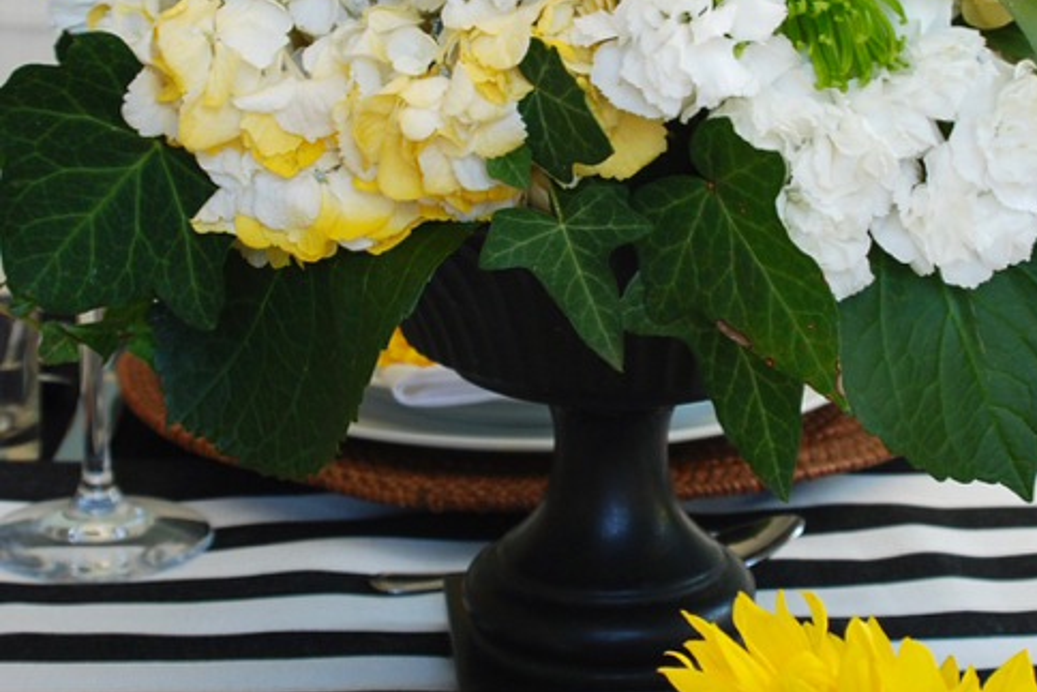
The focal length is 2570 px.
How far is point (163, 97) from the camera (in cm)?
76.7
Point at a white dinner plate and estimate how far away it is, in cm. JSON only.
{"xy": [502, 423], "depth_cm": 103.8}
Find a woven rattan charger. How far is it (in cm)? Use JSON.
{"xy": [517, 472], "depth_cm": 102.6}
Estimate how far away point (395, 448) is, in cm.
104.7
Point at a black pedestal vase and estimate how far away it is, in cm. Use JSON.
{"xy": [583, 534], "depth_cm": 86.5}
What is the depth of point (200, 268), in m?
0.779
